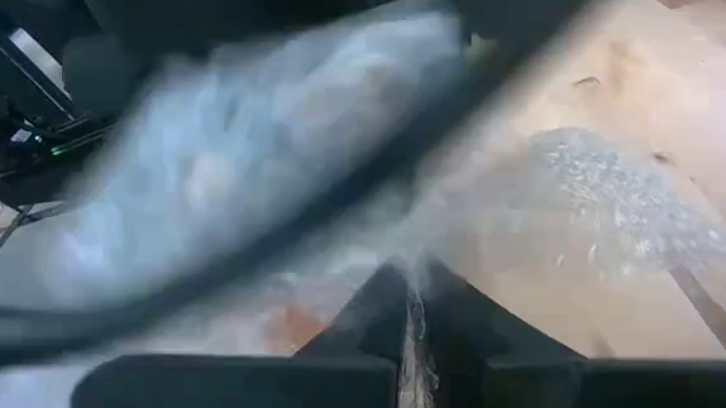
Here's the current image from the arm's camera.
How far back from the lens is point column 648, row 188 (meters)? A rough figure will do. Point column 648, row 188 sits about 0.26 m away.
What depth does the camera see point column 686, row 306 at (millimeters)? 212 mm.
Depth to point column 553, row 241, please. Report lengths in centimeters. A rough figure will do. Estimated at 27 cm.
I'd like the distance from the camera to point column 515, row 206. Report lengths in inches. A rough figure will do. 12 in.
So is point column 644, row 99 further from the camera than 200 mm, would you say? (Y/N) Y
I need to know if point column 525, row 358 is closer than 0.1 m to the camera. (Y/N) Y
